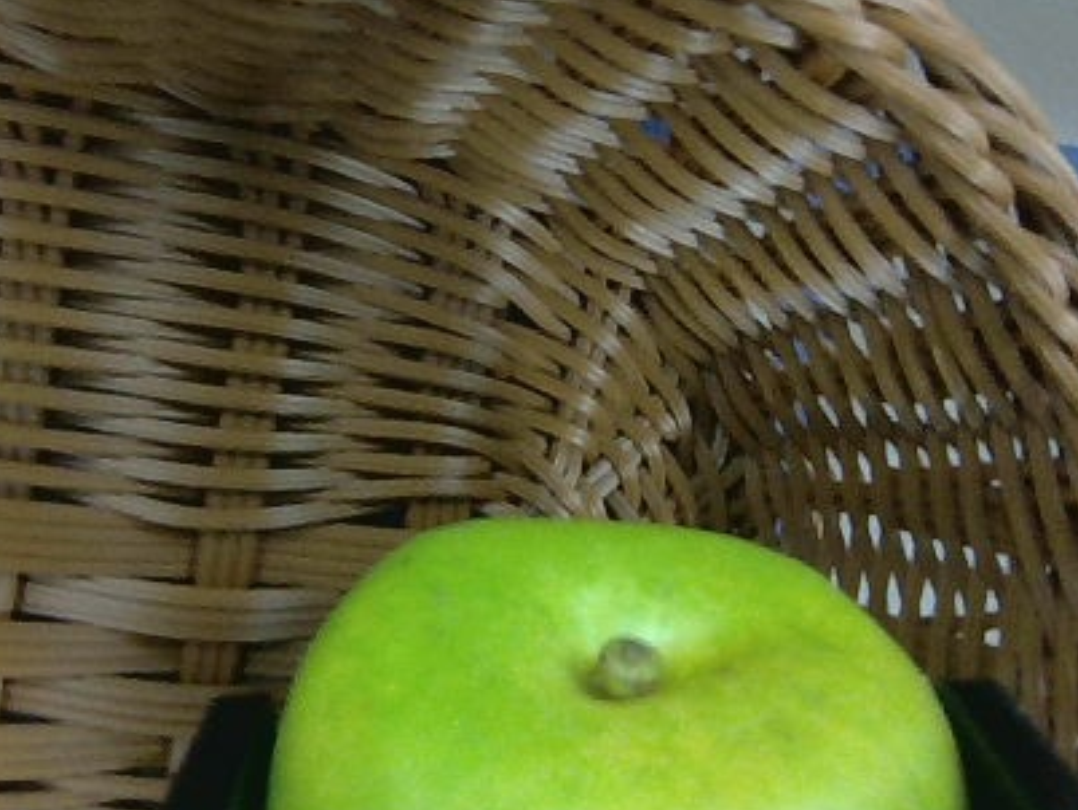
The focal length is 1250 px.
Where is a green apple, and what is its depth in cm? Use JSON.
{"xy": [559, 722], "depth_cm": 12.4}
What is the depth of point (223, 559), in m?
0.19
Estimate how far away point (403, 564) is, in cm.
15.0
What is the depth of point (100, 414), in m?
0.18
